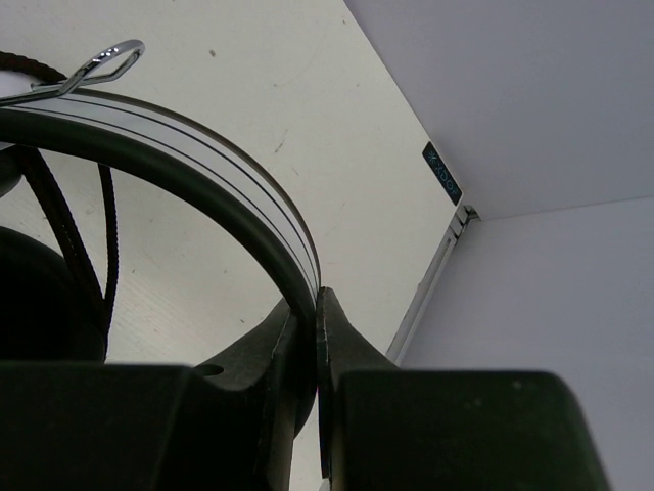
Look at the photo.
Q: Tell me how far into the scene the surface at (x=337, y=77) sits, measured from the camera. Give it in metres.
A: 0.502 m.
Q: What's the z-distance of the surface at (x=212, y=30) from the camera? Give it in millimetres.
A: 399 mm.
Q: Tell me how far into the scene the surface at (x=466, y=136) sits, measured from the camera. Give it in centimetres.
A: 58.7 cm.
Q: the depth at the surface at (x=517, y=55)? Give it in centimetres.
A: 46.9 cm.
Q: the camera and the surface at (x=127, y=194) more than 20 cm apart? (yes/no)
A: Yes.
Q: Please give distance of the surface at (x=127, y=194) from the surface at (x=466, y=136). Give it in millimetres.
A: 466 mm.
